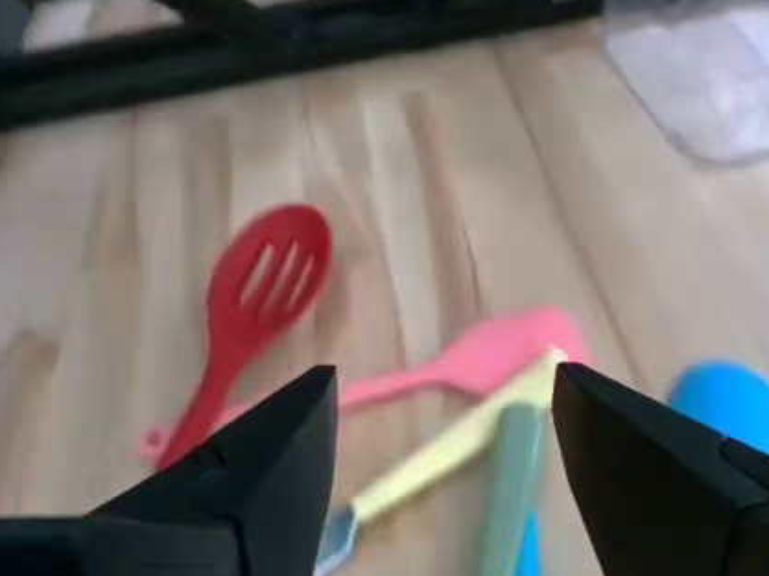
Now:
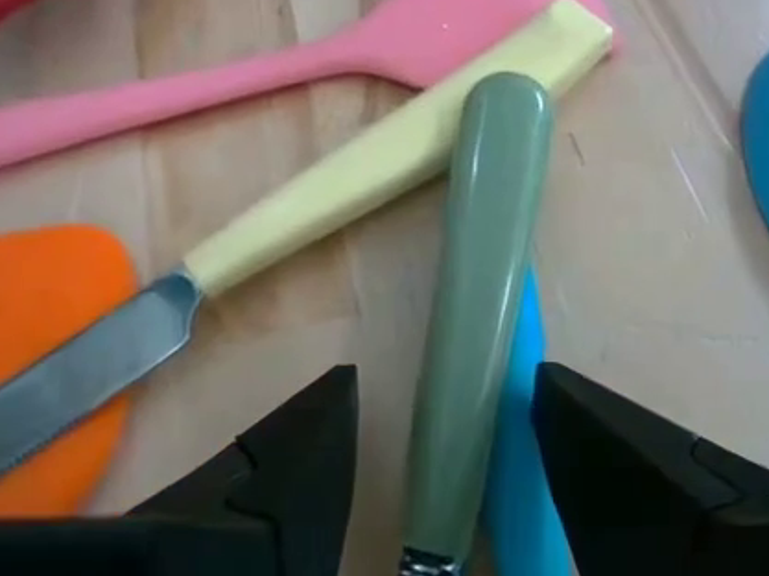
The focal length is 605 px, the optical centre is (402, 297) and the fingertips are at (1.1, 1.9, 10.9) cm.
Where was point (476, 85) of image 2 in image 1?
[503, 413]
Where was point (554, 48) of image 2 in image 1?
[547, 382]
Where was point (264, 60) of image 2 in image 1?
[387, 378]
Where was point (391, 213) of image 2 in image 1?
[459, 478]
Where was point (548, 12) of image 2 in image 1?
[546, 359]
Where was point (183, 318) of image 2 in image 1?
[350, 537]
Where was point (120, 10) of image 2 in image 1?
[306, 341]
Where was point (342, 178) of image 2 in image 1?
[433, 458]
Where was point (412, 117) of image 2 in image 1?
[470, 424]
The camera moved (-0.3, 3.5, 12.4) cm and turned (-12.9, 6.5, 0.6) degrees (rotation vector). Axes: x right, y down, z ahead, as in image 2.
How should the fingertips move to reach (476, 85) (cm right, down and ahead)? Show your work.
In image 1: (503, 413)
Lens distortion: small
Corrected for the turn = (503, 413) rotated by (12.9, -6.5, -0.6) degrees = (433, 274)
Disparity in y = 274 − 85 = 189 px
Pixels from centre = 274 − 297 = -23 px
Depth = (focal length × move down − pixels from centre × move ahead) / disparity = (605 × 3.5 − (-23) × 12.4) / 189 = (2117.5 − (-285.2)) / 189 = 2402.7 / 189 = 12.7 cm
Right of the camera = (x − centre x) × depth / focal length = (476 − 402) × 12.7 / 605 = 1.6 cm
Down from the camera = (y − centre y) × depth / focal length = (85 − 297) × 12.7 / 605 = -4.5 cm
Offset = (right, down, depth) − fingertips = (1.6, -4.5, 12.7) − (1.1, 1.9, 10.9) = (0.5, -6.4, 1.8) cm
Between the fingers? no
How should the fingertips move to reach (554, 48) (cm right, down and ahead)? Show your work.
In image 1: (547, 382)
Lens distortion: small
Corrected for the turn = (547, 382) rotated by (12.9, -6.5, -0.6) degrees = (475, 244)
Disparity in y = 244 − 48 = 196 px
Pixels from centre = 244 − 297 = -53 px
Depth = (focal length × move down − pixels from centre × move ahead) / disparity = (605 × 3.5 − (-53) × 12.4) / 196 = (2117.5 − (-657.2)) / 196 = 2774.7 / 196 = 14.2 cm
Right of the camera = (x − centre x) × depth / focal length = (554 − 402) × 14.2 / 605 = 3.6 cm
Down from the camera = (y − centre y) × depth / focal length = (48 − 297) × 14.2 / 605 = -5.8 cm
Offset = (right, down, depth) − fingertips = (3.6, -5.8, 14.2) − (1.1, 1.9, 10.9) = (2.5, -7.7, 3.3) cm
Between the fingers? no
